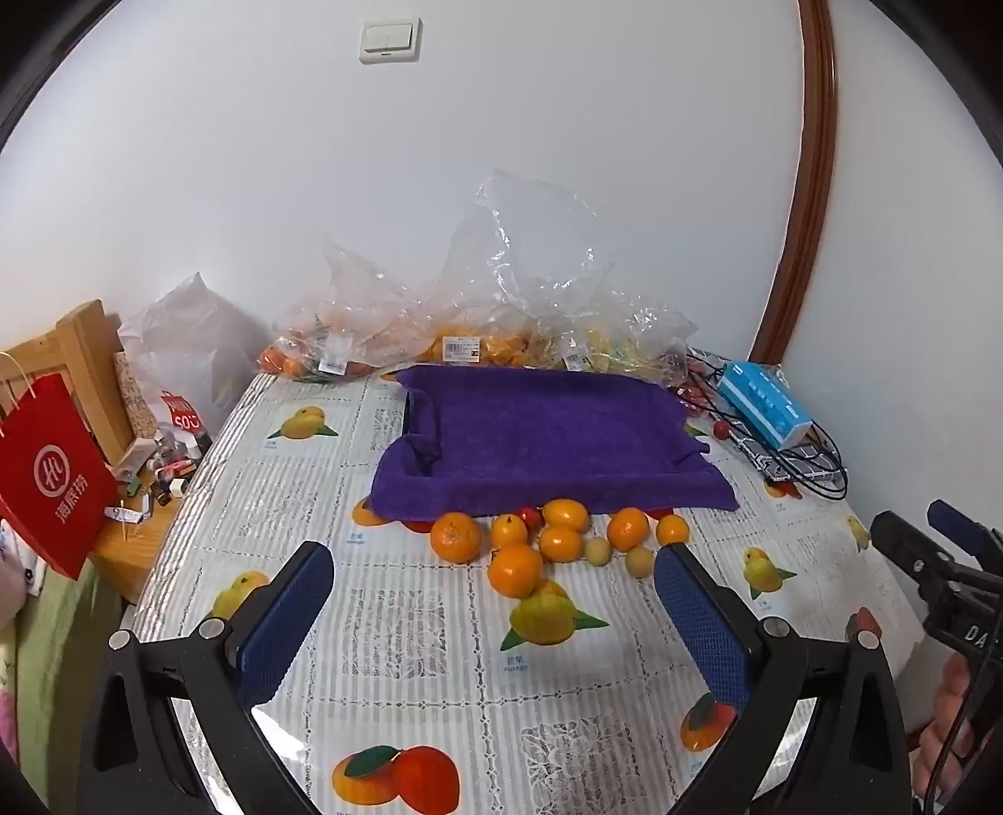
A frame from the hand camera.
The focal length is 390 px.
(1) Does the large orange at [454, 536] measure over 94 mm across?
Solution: no
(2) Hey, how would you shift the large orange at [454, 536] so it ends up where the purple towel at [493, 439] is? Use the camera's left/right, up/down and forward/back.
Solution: right: 29 mm, up: 75 mm, forward: 138 mm
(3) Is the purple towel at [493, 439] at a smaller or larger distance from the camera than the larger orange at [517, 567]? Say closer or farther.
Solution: farther
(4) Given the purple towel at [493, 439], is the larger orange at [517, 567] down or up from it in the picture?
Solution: down
